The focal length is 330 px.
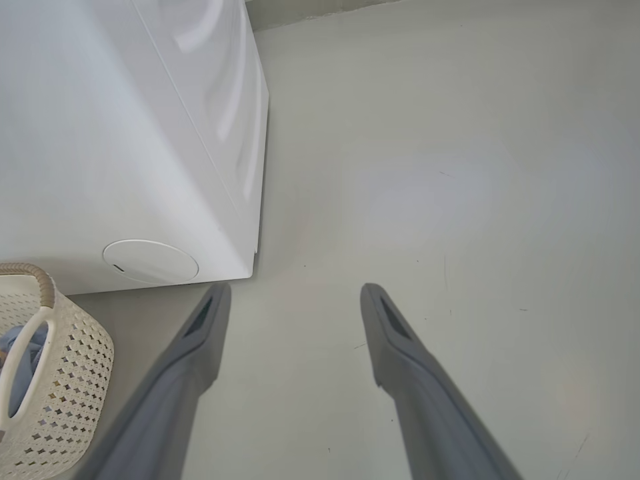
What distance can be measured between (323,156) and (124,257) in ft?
1.10

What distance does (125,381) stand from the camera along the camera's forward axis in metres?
0.37

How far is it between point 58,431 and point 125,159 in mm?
274

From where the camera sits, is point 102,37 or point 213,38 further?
point 213,38

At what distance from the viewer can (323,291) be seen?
15.98 inches

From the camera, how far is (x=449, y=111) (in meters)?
0.56

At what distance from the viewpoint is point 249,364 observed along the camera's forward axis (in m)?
0.37

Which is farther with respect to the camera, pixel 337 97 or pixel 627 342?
pixel 337 97

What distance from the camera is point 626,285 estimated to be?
361 mm

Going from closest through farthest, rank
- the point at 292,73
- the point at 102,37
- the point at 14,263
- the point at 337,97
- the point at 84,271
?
the point at 102,37 < the point at 14,263 < the point at 84,271 < the point at 337,97 < the point at 292,73

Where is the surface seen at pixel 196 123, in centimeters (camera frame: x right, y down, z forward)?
(-10.9, -10.4, 28.0)

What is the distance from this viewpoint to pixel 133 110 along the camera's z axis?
202mm

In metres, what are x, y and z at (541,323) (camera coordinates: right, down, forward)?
(0.227, 0.086, 0.353)

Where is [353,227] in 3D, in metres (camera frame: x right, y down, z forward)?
(0.046, -0.017, 0.453)

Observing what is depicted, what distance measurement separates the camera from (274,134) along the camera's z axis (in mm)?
588

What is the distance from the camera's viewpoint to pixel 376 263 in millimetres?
417

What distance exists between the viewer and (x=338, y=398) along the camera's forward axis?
0.34 metres

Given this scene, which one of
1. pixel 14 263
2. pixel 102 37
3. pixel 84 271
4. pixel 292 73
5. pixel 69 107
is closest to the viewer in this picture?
pixel 102 37

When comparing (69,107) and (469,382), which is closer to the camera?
(69,107)

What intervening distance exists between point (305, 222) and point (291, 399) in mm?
232

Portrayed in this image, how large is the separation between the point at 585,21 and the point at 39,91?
882 millimetres

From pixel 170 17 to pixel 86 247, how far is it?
0.815ft

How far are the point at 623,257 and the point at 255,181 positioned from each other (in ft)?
1.45
